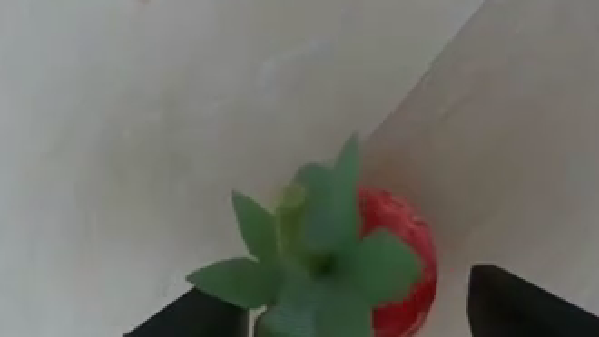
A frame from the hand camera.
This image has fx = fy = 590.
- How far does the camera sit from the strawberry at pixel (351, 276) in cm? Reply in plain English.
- In this image, the depth of the strawberry at pixel (351, 276) is roughly 9.7 cm.
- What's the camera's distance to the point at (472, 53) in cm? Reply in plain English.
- The depth at the point at (472, 53) is 10.5 cm.
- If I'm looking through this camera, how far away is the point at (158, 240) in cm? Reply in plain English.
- The distance between the lens and the point at (158, 240) is 11.6 cm.
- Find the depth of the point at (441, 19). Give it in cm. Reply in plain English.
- Looking through the camera, the point at (441, 19) is about 10.4 cm away.
